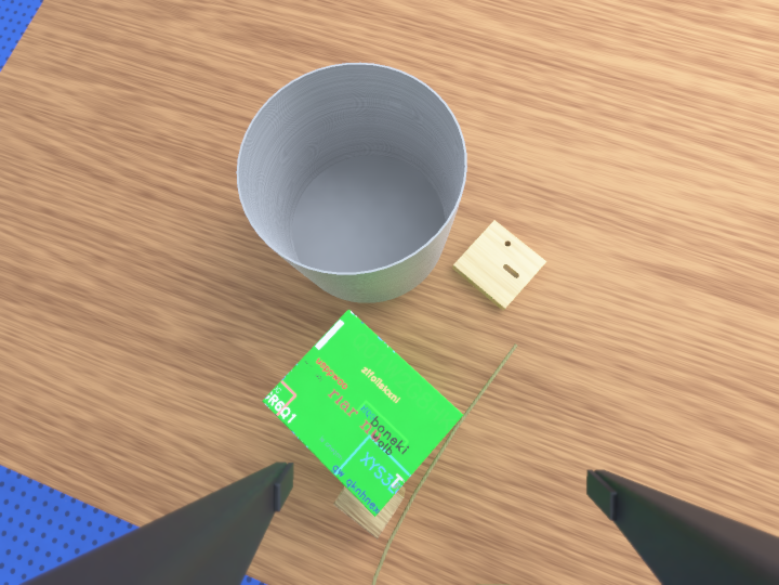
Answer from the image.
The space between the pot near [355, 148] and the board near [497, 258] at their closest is 0.6 inches.
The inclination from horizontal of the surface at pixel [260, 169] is 87 degrees.
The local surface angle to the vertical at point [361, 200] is 90 degrees.
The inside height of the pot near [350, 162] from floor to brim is 5.3 inches.
